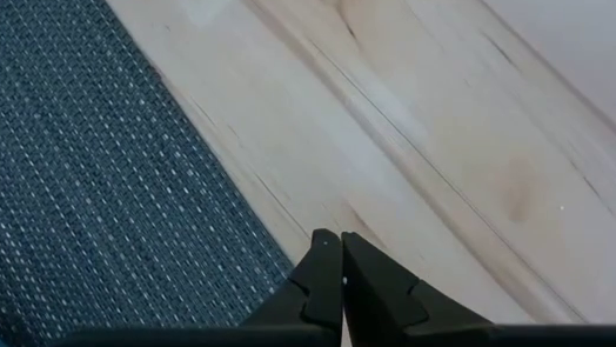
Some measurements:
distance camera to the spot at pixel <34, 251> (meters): 0.175
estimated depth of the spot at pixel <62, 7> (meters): 0.189
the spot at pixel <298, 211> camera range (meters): 0.159
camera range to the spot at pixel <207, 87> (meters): 0.171
